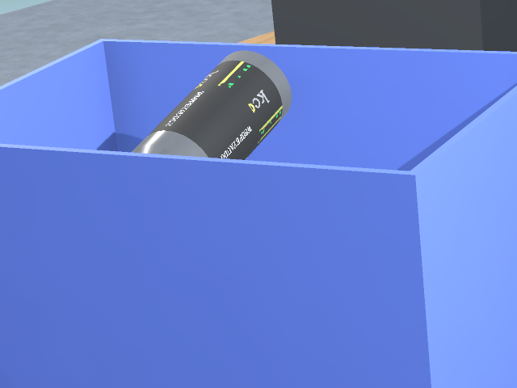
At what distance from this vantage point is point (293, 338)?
1.06 m

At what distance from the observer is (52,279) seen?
1134 millimetres

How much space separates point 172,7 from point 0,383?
5227 mm

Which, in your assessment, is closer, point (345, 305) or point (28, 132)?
point (345, 305)

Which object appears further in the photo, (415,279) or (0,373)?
(0,373)

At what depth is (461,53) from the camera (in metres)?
1.22

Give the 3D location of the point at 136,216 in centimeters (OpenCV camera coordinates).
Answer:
(-7.6, 1.4, 108.4)

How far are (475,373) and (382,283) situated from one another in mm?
111

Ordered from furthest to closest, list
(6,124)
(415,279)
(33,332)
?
(6,124), (33,332), (415,279)

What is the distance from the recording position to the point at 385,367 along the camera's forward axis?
103.3 cm

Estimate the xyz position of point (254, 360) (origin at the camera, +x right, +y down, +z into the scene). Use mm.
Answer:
(-2, 103, 1077)

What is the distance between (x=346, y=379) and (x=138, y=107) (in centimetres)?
39.6

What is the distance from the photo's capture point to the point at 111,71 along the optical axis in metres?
1.37

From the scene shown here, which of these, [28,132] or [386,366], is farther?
[28,132]

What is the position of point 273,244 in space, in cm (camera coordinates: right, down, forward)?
(0.9, 3.0, 104.2)

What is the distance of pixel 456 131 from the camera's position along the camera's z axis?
1246 millimetres

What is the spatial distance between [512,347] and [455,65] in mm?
212

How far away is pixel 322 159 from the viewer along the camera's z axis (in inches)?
51.46

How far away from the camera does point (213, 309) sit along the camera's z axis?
3.541ft

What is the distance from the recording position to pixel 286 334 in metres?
1.06

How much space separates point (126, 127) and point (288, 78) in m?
0.16

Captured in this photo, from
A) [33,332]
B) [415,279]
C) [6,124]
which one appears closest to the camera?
[415,279]

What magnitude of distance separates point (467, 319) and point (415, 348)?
0.198 ft
